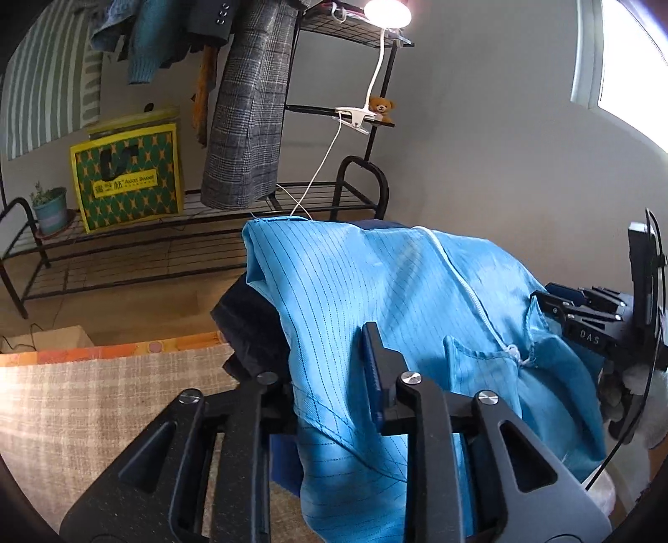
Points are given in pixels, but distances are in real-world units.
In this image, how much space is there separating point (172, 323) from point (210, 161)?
461 millimetres

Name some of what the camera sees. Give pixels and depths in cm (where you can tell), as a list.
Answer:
- checked rug [104,401]
- lit clip lamp [388,8]
- yellow-green bag [127,178]: 47.4 cm
- black metal rack [125,250]: 75.8 cm
- plaid coat [246,117]: 43.1 cm
- potted plant [50,206]

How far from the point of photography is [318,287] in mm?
116

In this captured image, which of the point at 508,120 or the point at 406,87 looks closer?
the point at 508,120

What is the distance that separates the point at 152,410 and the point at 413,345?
261 mm

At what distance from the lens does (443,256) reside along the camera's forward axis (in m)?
0.189

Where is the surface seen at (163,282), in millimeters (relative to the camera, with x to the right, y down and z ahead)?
(-562, 55, 708)

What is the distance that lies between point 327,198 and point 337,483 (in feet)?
3.580

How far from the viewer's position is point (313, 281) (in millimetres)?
116

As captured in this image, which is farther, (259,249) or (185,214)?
(185,214)

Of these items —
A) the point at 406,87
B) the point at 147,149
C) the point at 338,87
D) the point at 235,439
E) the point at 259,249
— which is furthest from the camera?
the point at 406,87

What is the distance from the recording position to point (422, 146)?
1067 mm

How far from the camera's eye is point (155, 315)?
0.613 meters

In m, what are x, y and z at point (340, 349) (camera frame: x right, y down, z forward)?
(0.003, 0.036, 0.105)

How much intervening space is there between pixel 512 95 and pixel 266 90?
85.1 cm

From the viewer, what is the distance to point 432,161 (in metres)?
1.041

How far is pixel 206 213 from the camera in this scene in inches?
27.32

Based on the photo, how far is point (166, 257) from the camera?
2.590 feet
